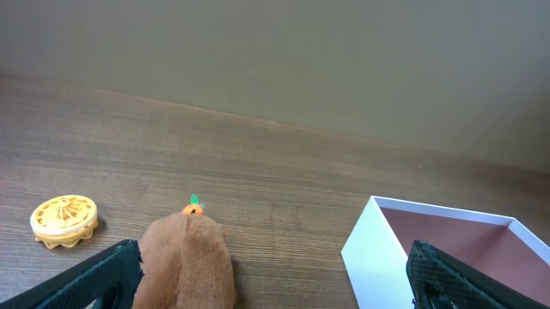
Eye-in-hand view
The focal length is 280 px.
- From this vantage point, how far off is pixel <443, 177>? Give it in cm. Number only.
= 59
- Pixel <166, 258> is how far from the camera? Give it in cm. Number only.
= 19
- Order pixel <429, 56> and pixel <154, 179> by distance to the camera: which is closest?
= pixel <154, 179>
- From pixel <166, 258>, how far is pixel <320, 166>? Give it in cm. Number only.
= 35
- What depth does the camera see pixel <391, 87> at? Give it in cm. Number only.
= 61
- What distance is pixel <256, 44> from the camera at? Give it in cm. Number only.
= 54
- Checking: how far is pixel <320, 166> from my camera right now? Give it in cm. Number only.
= 50
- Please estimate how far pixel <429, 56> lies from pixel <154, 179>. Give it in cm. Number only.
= 58
